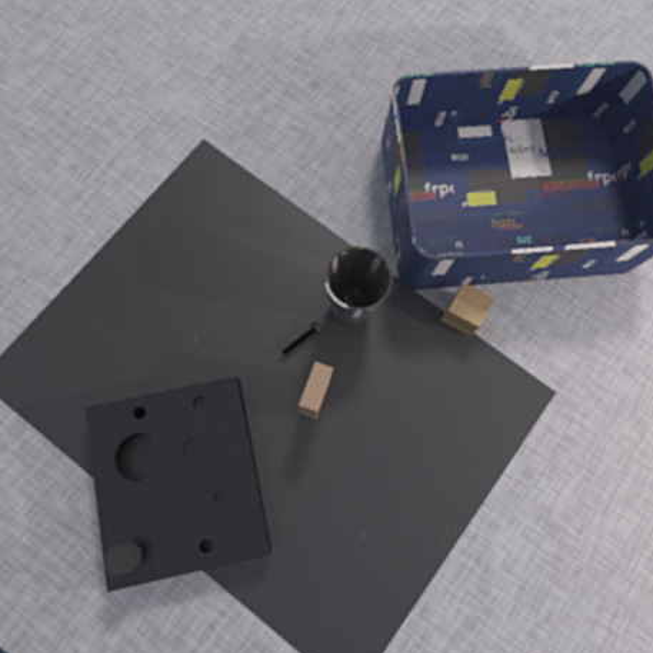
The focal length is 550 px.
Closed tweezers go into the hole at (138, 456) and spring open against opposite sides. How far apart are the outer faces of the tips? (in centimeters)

3.7

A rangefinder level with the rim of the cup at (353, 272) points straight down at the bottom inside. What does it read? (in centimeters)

6.8

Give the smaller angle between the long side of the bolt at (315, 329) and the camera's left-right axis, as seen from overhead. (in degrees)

39

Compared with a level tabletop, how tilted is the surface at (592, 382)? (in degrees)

0

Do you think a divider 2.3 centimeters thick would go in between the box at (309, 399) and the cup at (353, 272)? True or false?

True

